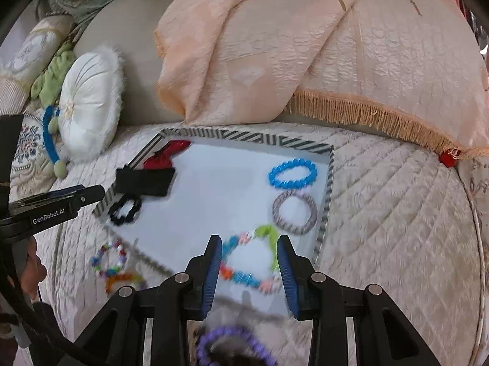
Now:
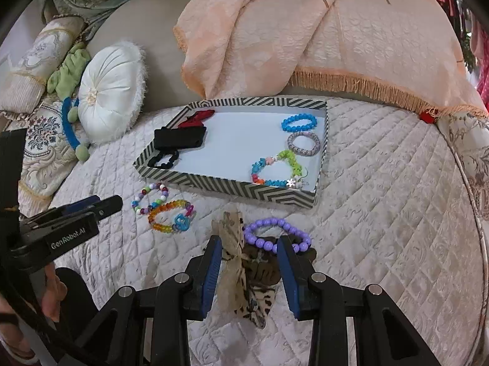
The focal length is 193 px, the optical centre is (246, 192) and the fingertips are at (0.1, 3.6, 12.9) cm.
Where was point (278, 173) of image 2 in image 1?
[253, 261]
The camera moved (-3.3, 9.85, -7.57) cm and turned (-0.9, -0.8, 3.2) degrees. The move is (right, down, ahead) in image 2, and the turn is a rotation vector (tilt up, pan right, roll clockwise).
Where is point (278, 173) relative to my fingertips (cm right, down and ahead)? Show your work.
Same point in image 1: (253, 261)
Lens distortion: small
Corrected for the turn = (253, 261) rotated by (0.9, 0.8, -3.2) degrees = (259, 257)
Disparity in y = 257 - 173 = 84 px
Pixels from centre = 257 - 192 = 65 px
Depth = (focal length · move down - pixels from centre · move ahead) / disparity = (193 · 9.85 - 65 · (-7.57)) / 84 = (1901.05 - (-492.05)) / 84 = 2393.1 / 84 = 28.5 cm
Right of the camera = (x - centre x) · depth / focal length = (278 - 246) · 28.5 / 193 = 4.7 cm
Down from the camera = (y - centre y) · depth / focal length = (173 - 192) · 28.5 / 193 = -2.8 cm
Offset = (right, down, depth) - fingertips = (4.7, -2.8, 28.5) - (0.1, 3.6, 12.9) = (4.6, -6.4, 15.6) cm
Is that point where the fingertips would close? no
